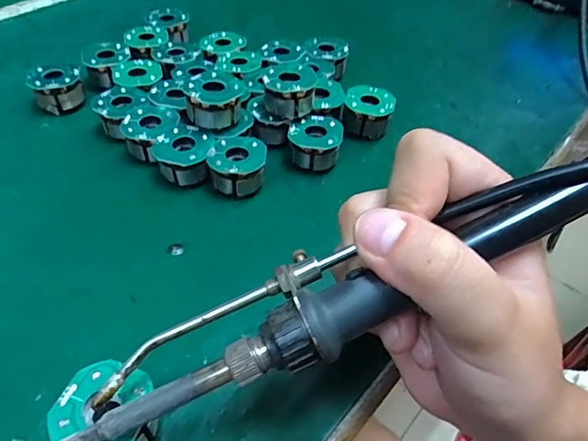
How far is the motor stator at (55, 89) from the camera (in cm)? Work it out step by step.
Edges: (26, 84), (83, 85)
Actual size ~ 3.7 cm
Size in pixels = sqrt((83 - 26)**2 + (85 - 84)**2) = 57 px
Focal length ~ 460 px
Depth = focal length * actual size / size in pixels = 460 * 3.7 / 57 = 29.9 cm
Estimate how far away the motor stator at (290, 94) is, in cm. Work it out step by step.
Edges: (290, 62), (290, 120)
Actual size ~ 3.3 cm
Size in pixels = 120 - 62 = 58 px
Depth = focal length * actual size / size in pixels = 460 * 3.3 / 58 = 26.2 cm
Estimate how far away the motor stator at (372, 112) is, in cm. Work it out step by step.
Edges: (369, 85), (369, 140)
Actual size ~ 3.4 cm
Size in pixels = 140 - 85 = 55 px
Depth = focal length * actual size / size in pixels = 460 * 3.4 / 55 = 28.4 cm
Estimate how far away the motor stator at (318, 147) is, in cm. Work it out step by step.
Edges: (315, 115), (315, 172)
Actual size ~ 3.3 cm
Size in pixels = 172 - 115 = 57 px
Depth = focal length * actual size / size in pixels = 460 * 3.3 / 57 = 26.6 cm
